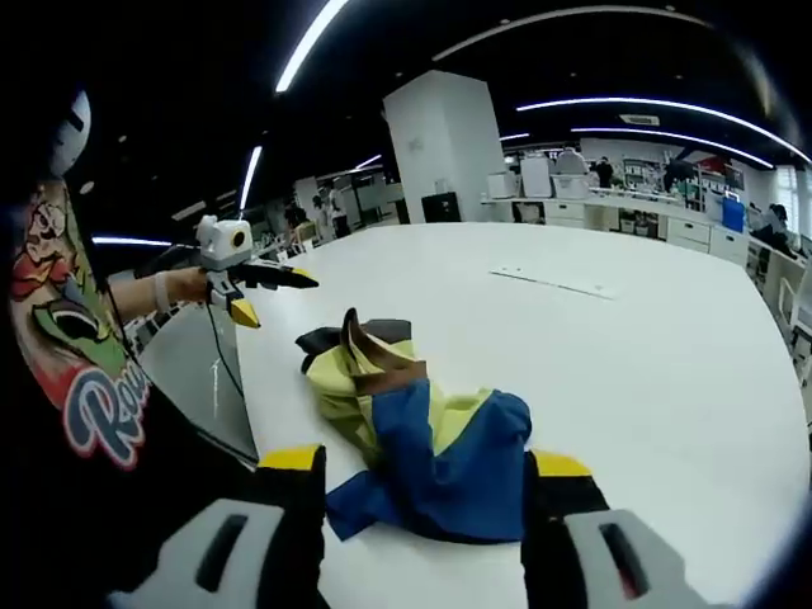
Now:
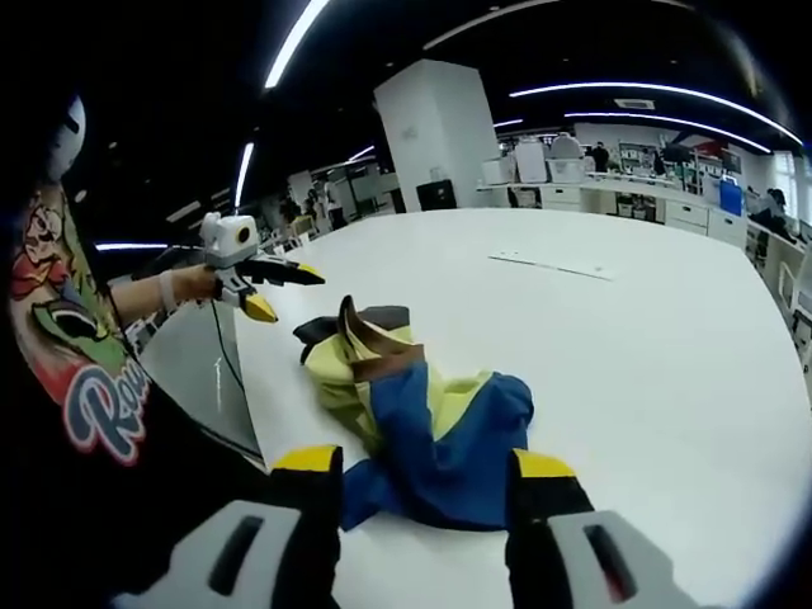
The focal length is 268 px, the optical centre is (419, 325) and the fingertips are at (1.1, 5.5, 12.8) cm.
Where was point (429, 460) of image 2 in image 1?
[428, 474]
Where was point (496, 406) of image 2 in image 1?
[495, 423]
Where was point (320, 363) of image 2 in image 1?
[321, 374]
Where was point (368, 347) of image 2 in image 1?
[371, 361]
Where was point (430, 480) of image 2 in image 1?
[430, 494]
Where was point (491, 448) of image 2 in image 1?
[490, 463]
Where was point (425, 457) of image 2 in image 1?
[425, 472]
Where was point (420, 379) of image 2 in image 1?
[422, 396]
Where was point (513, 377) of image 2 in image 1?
[512, 395]
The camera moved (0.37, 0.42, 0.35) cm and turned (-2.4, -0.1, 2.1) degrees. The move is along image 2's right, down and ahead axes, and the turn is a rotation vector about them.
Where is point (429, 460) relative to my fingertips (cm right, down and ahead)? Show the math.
Same point in image 1: (428, 474)
Lens distortion: too large to triangulate
Depth by eye ≈ 16.1 cm
Right of the camera ≈ 0.6 cm
Down from the camera ≈ 8.9 cm
Offset = (right, down, depth) - fingertips = (0.6, 8.9, 16.1) - (1.1, 5.5, 12.8) = (-0.5, 3.4, 3.3) cm
Between the fingers? no
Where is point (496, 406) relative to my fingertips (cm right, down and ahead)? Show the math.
Same point in image 1: (495, 423)
Lens distortion: small
Corrected for the turn = (495, 423) rotated by (2.4, 0.1, -2.1) degrees = (498, 408)
Disparity in x = 498 - 496 = 2 px, too small to triangulate
Depth by eye ≈ 20.6 cm
Right of the camera ≈ 6.3 cm
Down from the camera ≈ 6.7 cm
Offset = (right, down, depth) - fingertips = (6.3, 6.7, 20.6) - (1.1, 5.5, 12.8) = (5.2, 1.2, 7.8) cm
Between the fingers? no
